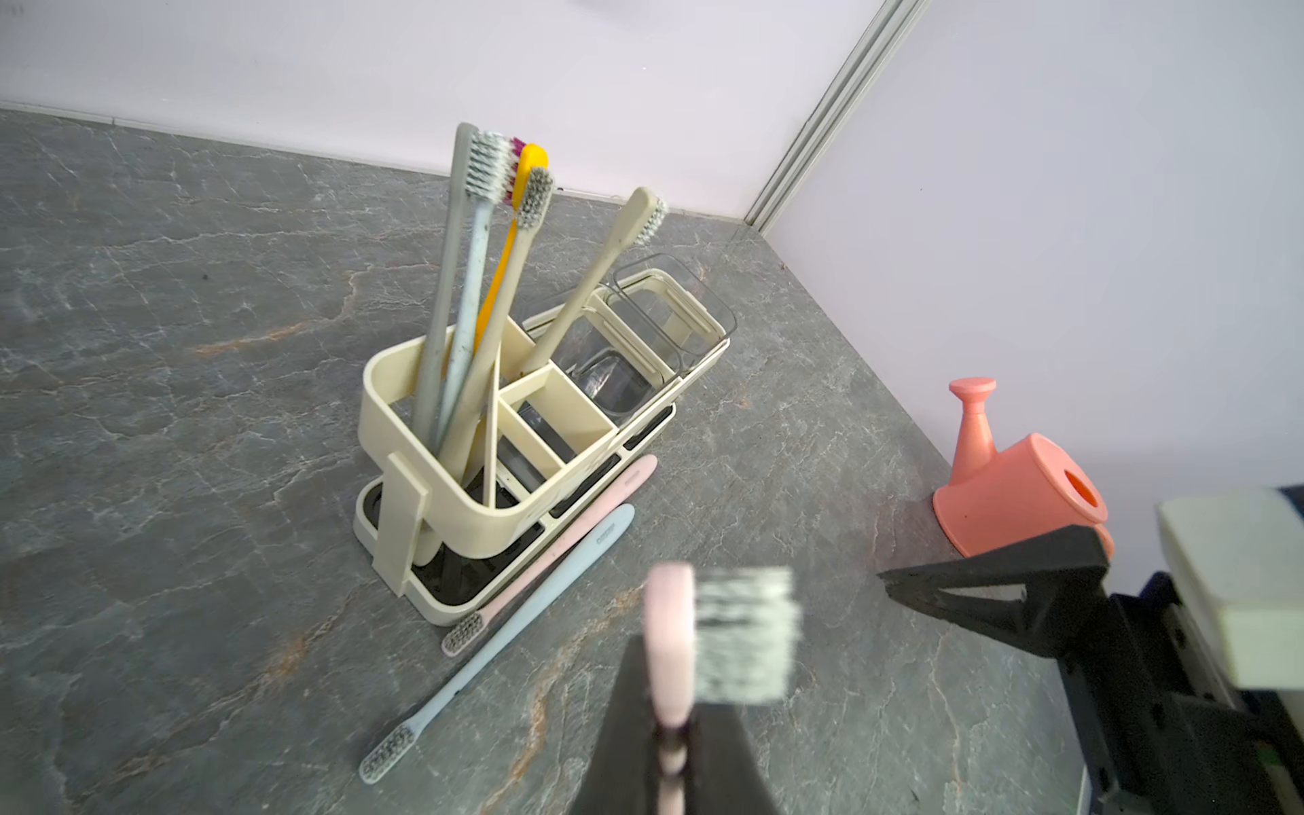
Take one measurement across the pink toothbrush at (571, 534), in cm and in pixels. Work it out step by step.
Actual span ≈ 18.0 cm
Opposite edges: (444, 651), (656, 457)
Apparent span = √((656 - 444)² + (651 - 457)²) = 287 px
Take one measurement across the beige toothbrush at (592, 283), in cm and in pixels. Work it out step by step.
Actual span ≈ 9.0 cm
Opposite edges: (530, 371), (656, 195)
Apparent span = √((656 - 530)² + (371 - 195)²) = 216 px
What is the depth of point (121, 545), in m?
0.193
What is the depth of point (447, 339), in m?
0.195
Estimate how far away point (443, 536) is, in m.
0.174
